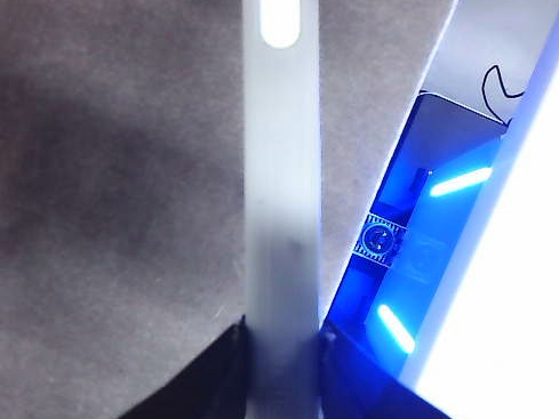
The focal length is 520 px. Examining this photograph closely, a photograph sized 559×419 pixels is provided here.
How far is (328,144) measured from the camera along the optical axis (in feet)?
0.754

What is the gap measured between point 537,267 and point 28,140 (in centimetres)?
22.9

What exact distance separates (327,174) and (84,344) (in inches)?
5.06

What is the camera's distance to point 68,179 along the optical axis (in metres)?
0.222

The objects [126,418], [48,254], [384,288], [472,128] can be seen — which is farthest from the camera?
[472,128]

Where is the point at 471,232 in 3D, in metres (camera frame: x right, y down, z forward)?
(0.089, 0.011, 0.240)

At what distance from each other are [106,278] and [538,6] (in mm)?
1277

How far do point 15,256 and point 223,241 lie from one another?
3.44 inches

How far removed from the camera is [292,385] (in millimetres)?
114

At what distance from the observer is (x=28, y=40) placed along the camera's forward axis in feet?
0.727

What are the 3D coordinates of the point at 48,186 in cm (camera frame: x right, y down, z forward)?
(-9.7, -1.0, 22.1)

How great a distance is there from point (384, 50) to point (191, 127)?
0.091 m

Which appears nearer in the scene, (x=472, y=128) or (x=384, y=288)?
(x=384, y=288)

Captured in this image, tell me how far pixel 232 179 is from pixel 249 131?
112mm

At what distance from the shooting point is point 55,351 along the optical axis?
0.726ft

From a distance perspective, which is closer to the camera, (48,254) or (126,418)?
(126,418)

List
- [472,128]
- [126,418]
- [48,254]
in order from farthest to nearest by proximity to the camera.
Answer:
[472,128], [48,254], [126,418]

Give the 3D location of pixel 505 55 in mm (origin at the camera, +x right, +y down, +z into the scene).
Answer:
(508, -346, 1186)

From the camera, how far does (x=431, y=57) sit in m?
0.235

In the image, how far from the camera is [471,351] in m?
0.233

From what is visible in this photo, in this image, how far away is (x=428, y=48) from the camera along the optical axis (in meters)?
0.233

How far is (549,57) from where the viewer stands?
0.782ft
